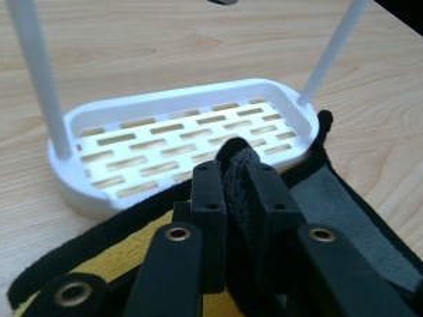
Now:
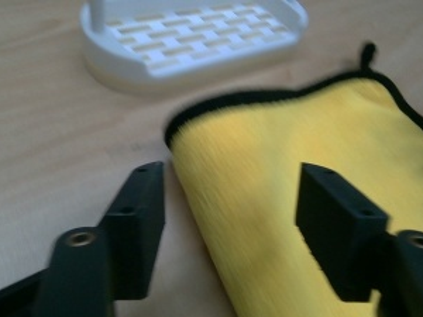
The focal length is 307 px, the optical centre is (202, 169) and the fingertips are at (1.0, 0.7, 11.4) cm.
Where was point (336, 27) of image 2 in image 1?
[358, 123]
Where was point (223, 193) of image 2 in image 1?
out of view
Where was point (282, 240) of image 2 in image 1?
out of view
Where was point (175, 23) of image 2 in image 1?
[165, 130]
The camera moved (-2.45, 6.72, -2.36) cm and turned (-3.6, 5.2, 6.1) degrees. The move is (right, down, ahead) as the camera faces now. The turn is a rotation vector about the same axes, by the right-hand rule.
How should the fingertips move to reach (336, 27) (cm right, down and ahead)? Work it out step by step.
In image 1: (358, 123)
Lens distortion: small
With the camera's turn undone = (358, 123) rotated by (3.6, -5.2, -6.1) degrees = (320, 91)
Shift in y = 91 - 27 = 64 px
Pixels from centre = 91 - 169 = -78 px
Depth = (focal length * move down - pixels from centre * move ahead) / shift = (307 * 6.72 - (-78) * (-2.36)) / 64 = (2063.04 - 184.08) / 64 = 1878.96 / 64 = 29.4 cm
Right of the camera: about 13.0 cm
Down from the camera: about -13.7 cm
From the fingertips = (right, down, depth) - fingertips = (13.0, -13.7, 29.4) - (1.0, 0.7, 11.4) = (12.0, -14.4, 18.0) cm
Would the fingertips close on that exact spot? no
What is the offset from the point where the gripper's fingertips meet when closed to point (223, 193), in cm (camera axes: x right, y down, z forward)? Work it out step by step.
In image 1: out of view, so can't triangulate
Estimated depth: about 12.9 cm
Right of the camera = (x - centre x) * depth / focal length = (223 - 202) * 12.9 / 307 = 0.9 cm
Down from the camera = (y - centre y) * depth / focal length = (193 - 169) * 12.9 / 307 = 1.0 cm
From the fingertips = (right, down, depth) - fingertips = (0.9, 1.0, 12.9) - (1.0, 0.7, 11.4) = (-0.1, 0.3, 1.5) cm
Would the fingertips close on that exact spot? maybe
